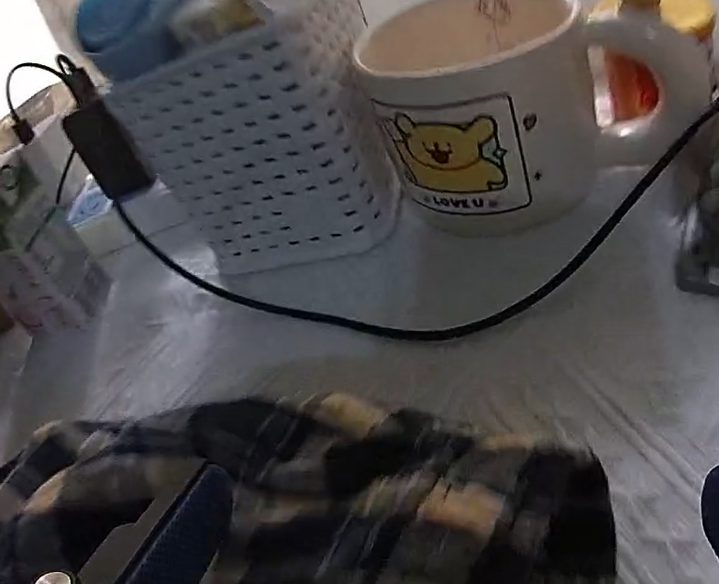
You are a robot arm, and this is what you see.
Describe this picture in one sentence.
A white mug with a yellow cartoon bear stands beside a white perforated basket on a white surface, with a black cable running across and dark plaid fabric in front.
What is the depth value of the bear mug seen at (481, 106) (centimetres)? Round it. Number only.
19
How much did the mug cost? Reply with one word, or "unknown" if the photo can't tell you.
Unknown
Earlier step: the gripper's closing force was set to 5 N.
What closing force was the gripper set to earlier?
The gripper's closing force was set to 5 N.
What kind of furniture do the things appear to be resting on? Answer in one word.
Table
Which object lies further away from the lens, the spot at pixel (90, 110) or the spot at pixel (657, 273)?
spot at pixel (90, 110)
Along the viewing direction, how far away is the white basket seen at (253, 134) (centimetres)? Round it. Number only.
22
